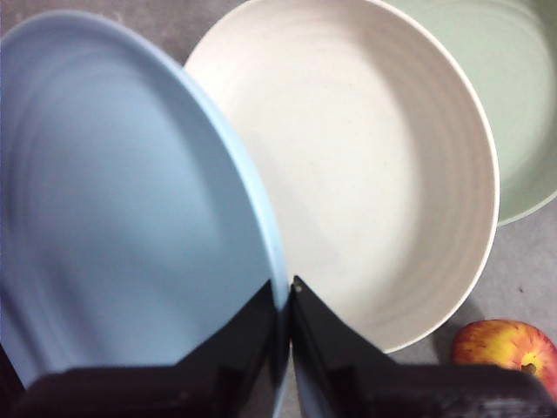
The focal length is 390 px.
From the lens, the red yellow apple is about 29.3 centimeters away.
